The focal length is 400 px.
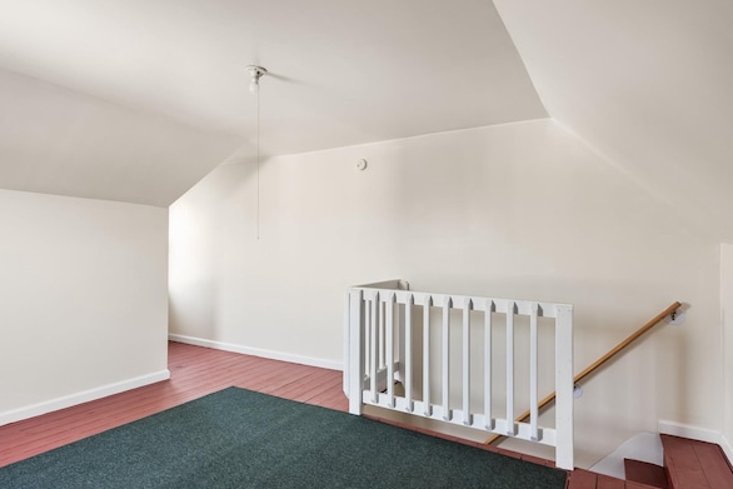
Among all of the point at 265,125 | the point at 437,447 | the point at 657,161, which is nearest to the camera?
the point at 657,161

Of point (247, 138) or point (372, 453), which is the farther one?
point (247, 138)

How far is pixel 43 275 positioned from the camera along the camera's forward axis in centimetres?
307

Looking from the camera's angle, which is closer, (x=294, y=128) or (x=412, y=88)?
(x=412, y=88)

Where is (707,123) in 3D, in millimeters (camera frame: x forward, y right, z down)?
(1187, 983, -350)

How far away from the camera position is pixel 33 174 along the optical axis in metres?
2.89

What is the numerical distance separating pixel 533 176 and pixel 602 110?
1.39 meters

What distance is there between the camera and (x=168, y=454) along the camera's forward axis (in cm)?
236

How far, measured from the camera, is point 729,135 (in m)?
1.13

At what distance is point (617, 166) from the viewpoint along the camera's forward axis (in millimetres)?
2999

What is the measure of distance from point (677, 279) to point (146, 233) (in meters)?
4.46

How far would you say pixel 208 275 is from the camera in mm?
5096

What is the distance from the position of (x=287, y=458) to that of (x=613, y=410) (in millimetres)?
2434

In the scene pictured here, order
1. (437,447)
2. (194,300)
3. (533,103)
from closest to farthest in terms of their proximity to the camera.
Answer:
1. (437,447)
2. (533,103)
3. (194,300)

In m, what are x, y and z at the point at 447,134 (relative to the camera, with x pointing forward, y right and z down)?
(3.67, 0.73, -1.00)

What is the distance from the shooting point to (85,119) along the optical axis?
2.78m

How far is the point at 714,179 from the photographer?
1.59 metres

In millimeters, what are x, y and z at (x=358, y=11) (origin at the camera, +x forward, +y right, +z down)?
(1815, -39, -1049)

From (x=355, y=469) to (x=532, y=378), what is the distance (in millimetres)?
1151

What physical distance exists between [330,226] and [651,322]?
287cm

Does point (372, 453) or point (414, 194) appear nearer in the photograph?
point (372, 453)

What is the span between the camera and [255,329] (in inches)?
185

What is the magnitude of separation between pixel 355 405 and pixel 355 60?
2354mm
